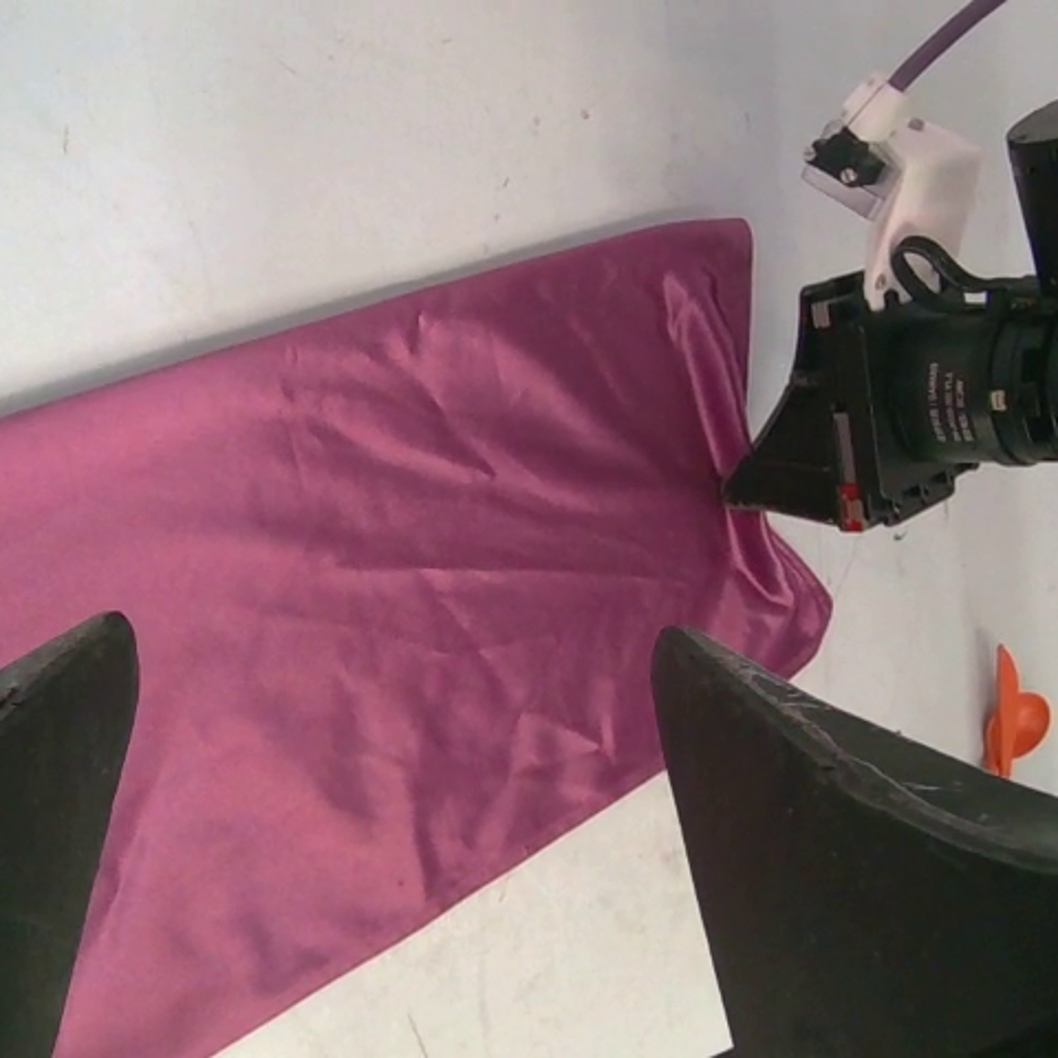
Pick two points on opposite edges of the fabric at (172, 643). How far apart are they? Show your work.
True size ~ 24.0 cm
Edges: (92, 392), (287, 1003)
Apparent size = sqrt((287 - 92)**2 + (1003 - 392)**2) = 641 px
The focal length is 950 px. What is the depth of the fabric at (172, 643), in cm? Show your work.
Depth = focal length * true size / apparent size = 950 * 24.0 / 641 = 35.6 cm
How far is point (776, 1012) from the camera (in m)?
0.100
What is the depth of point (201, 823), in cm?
34.7
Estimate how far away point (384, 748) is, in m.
0.380
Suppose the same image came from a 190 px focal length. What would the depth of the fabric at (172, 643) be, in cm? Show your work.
Depth = focal length * true size / apparent size = 190 * 24.0 / 641 = 7.1 cm
